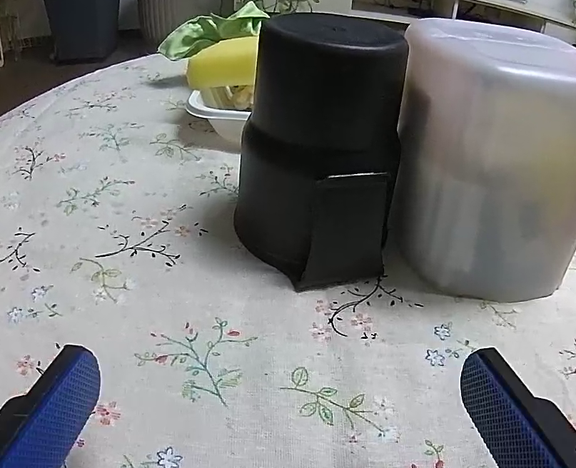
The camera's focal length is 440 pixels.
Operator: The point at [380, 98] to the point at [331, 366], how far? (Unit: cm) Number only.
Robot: 11.6
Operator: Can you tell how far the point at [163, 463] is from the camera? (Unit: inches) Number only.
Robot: 5.5
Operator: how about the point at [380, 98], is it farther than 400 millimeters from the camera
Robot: no
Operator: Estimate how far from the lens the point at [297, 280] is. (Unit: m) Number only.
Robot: 0.214
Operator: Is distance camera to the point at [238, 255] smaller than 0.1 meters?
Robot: no
